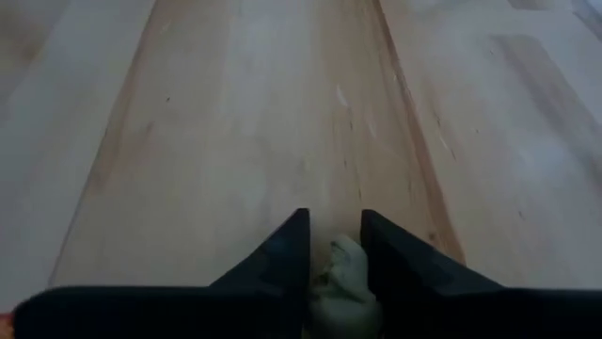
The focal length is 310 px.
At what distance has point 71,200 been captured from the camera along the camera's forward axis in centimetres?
10.8

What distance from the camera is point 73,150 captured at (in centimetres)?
11.9

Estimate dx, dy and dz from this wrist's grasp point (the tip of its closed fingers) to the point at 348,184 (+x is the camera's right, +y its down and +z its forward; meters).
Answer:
(0.007, -0.014, 0.007)

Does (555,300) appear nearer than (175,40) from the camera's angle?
Yes

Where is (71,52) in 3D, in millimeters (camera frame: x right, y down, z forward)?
(-111, -57, 146)

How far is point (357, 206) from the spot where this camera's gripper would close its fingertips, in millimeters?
12

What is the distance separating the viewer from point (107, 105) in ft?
0.429

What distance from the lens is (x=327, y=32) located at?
161 millimetres

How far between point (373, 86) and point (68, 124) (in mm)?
132

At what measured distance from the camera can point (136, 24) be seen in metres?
0.159

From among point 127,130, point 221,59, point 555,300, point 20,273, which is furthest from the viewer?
point 221,59

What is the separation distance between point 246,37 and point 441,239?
131 mm

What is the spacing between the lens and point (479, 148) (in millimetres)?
125

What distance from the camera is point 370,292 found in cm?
8.8

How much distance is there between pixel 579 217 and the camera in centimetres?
10.9

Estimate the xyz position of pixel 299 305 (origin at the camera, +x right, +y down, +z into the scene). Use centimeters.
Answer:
(-0.1, 3.5, 8.0)

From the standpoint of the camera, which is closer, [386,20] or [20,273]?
[20,273]

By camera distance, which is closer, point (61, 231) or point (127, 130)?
point (61, 231)

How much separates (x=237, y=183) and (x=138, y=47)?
93 mm

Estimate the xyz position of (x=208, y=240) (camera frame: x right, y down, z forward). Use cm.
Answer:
(-3.2, 2.3, 10.4)

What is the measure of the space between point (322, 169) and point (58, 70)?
13.0 cm

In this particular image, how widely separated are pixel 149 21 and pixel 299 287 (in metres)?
0.159

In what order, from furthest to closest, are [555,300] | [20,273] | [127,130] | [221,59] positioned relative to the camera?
[221,59] → [127,130] → [20,273] → [555,300]

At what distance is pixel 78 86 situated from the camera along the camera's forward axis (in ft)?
0.444

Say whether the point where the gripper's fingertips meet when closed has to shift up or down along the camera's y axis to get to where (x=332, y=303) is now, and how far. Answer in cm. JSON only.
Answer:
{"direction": "down", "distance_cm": 1.8}

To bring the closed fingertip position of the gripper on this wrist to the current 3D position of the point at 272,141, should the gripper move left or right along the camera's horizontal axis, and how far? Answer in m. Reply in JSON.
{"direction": "left", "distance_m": 0.023}
